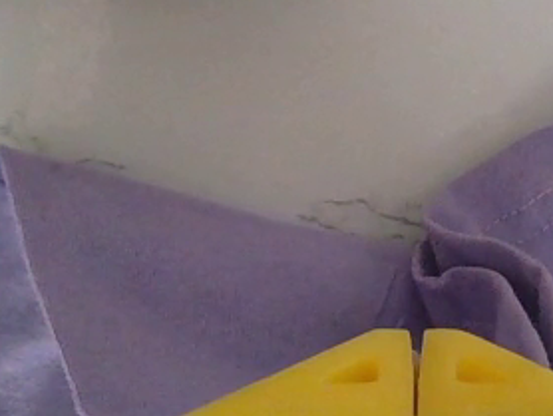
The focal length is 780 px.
**Question:** What is the distance between the camera and point (265, 164)?
A: 17.8 cm
B: 8.6 cm
C: 4.1 cm
**Answer:** A

**Question:** How far does the camera sit from point (414, 317)?
A: 28.6 cm
B: 44.7 cm
C: 18.3 cm
D: 11.7 cm
**Answer:** C

**Question:** Point (552, 118) is how far from point (408, 118)?
A: 5.0 cm
B: 3.5 cm
**Answer:** B

**Question:** Please determine how far apart point (247, 28) and point (265, 164) are.
A: 1.6 cm
B: 3.0 cm
**Answer:** B

**Question:** What margin of depth does point (247, 28) have over point (347, 385)?
A: 23.3 cm
B: 9.0 cm
C: 14.4 cm
**Answer:** B

